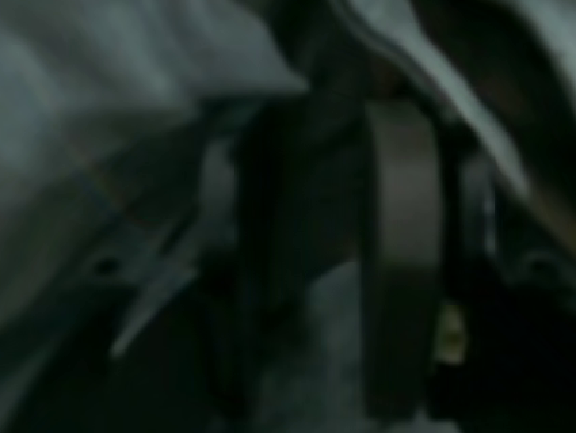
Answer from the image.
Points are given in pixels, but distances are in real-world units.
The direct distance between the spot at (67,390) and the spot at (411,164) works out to 0.05 m.
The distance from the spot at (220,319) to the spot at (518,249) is 0.04 m.
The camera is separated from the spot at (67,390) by 0.07 m.
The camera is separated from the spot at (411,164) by 0.09 m.
